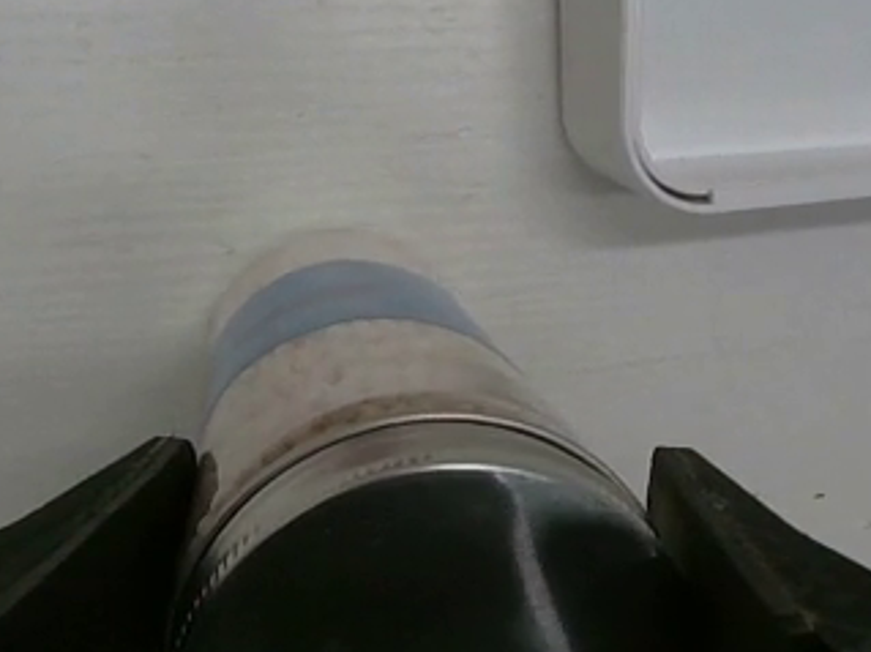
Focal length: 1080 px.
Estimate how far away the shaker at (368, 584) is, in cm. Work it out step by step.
Physical size ≈ 5.3 cm
Endpoints: (183, 559), (683, 629)
Size in pixels = √((683 - 183)² + (629 - 559)²) = 505 px
Distance = focal length · physical size / size in pixels = 1080 · 5.3 / 505 = 11.3 cm
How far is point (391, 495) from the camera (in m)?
0.104
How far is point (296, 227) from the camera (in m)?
0.244
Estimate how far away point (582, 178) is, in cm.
25.6
